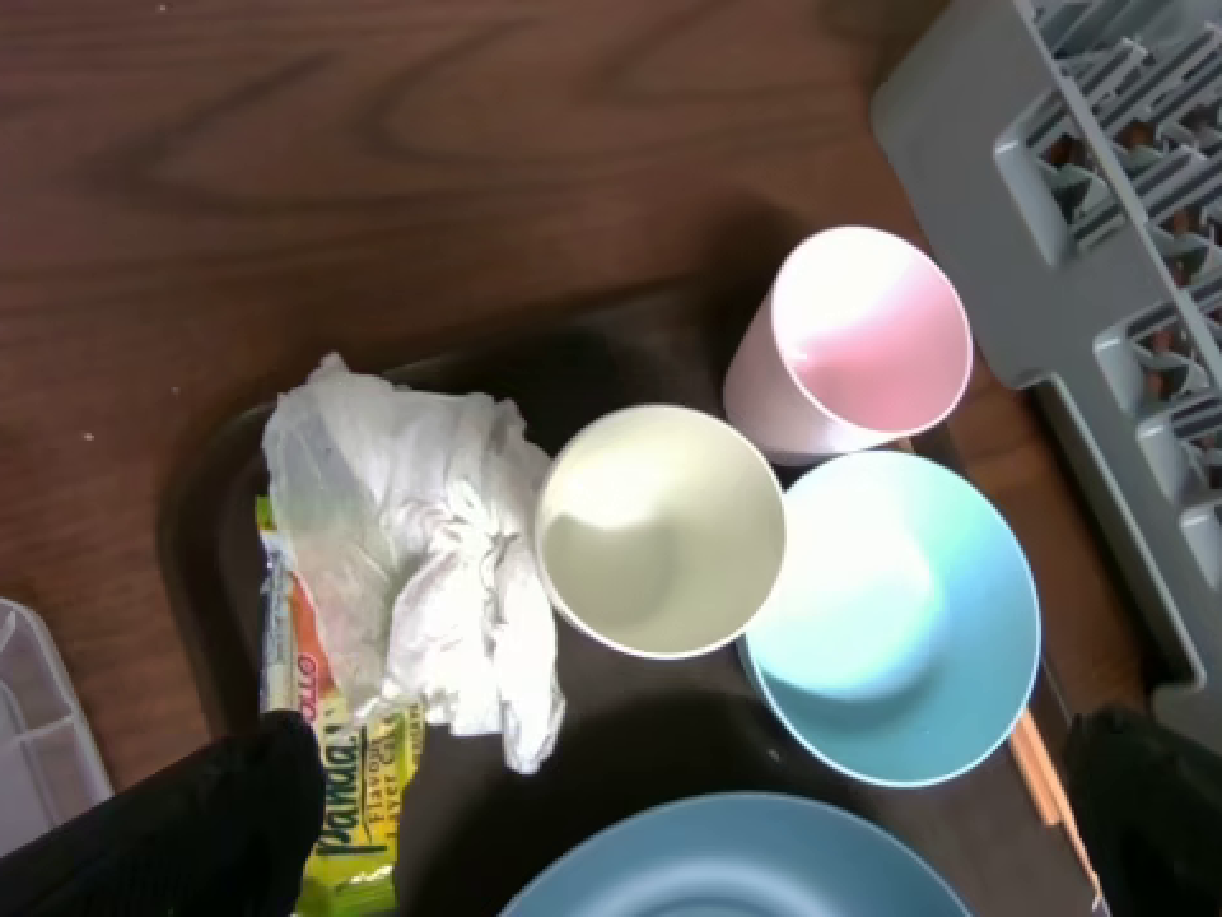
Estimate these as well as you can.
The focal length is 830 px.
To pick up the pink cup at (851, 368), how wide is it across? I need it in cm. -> The pink cup at (851, 368): about 7.4 centimetres.
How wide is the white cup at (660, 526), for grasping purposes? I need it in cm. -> That'd be about 7.4 centimetres.
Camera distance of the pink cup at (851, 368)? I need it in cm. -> Approximately 32.7 centimetres.
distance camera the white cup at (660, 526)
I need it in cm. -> Estimated at 27.6 centimetres.
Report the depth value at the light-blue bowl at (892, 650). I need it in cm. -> I'd say 33.9 centimetres.
